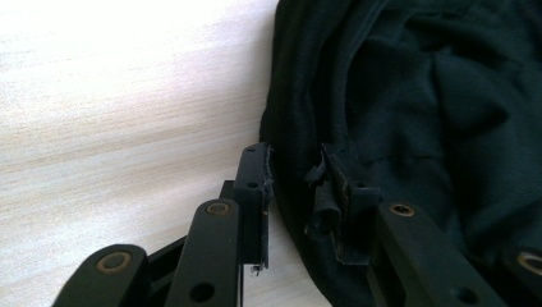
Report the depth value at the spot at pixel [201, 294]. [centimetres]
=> 5.0 centimetres
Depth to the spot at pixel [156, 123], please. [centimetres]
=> 12.8 centimetres
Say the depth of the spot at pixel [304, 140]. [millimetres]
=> 107 millimetres
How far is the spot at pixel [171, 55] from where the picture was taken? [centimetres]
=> 12.9 centimetres
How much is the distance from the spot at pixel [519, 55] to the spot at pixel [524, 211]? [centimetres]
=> 9.8 centimetres
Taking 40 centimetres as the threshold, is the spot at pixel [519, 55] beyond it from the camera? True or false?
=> false
